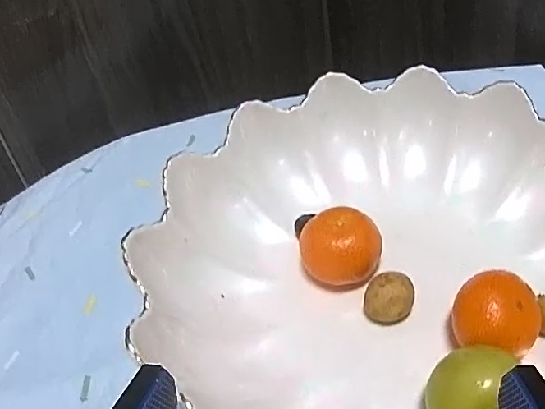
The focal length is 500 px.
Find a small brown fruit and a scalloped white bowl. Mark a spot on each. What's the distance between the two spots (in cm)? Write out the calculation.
Small brown fruit: at (389, 298), depth ≈ 25.7 cm
Scalloped white bowl: at (409, 164), depth ≈ 33.6 cm
Offset across the image ≈ 8.3 cm
Depth offset = 33.6 - 25.7 = 7.9 cm
Distance = sqrt(offset across the image^2 + depth offset^2) = sqrt(8.3^2 + 7.9^2) = 11.5 cm
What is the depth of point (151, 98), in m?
0.499
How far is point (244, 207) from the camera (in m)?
0.307
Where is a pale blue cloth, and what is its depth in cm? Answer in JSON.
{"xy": [31, 270], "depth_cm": 31.3}
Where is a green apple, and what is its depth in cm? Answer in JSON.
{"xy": [463, 395], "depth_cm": 19.7}
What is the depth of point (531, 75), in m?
0.435
